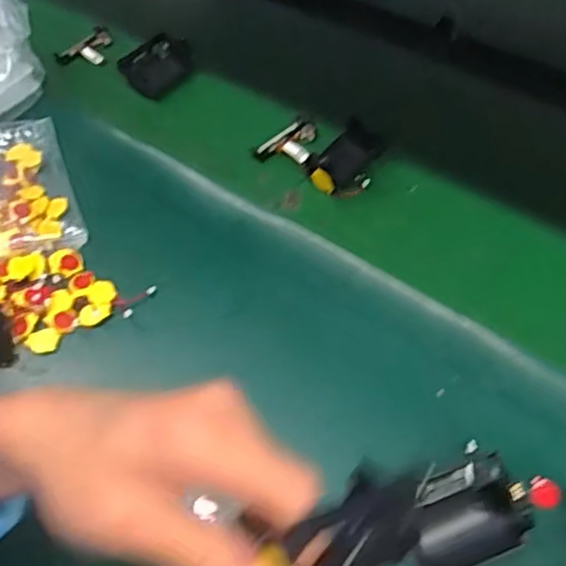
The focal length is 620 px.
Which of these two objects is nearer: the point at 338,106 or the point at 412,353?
the point at 412,353

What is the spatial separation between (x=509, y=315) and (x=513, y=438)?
131 millimetres

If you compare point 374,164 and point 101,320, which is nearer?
point 101,320

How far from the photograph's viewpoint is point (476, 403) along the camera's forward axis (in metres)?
0.44

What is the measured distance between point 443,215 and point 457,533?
0.844 feet

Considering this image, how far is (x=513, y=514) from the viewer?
1.255ft

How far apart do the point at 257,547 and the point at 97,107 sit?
1.768ft

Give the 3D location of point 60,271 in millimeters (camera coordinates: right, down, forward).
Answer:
(-183, -11, 526)

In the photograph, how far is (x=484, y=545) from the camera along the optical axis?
1.240 ft

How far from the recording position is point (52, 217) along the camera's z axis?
55.8cm

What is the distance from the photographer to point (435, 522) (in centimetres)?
38.2

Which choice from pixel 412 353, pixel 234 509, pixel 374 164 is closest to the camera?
pixel 234 509

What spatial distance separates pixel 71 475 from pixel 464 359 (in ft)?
0.95

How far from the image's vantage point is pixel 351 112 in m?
0.59

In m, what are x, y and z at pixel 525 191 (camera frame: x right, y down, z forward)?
(0.223, -0.085, 0.554)

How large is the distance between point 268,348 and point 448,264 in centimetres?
17.1

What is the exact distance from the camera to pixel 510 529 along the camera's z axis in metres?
0.38

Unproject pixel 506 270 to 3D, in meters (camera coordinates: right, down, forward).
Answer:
(0.194, -0.013, 0.524)

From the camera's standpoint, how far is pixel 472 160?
21.76 inches

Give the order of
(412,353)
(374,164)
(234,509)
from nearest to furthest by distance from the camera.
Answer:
(234,509)
(412,353)
(374,164)

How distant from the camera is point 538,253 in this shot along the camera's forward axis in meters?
0.52

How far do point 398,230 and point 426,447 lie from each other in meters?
0.18
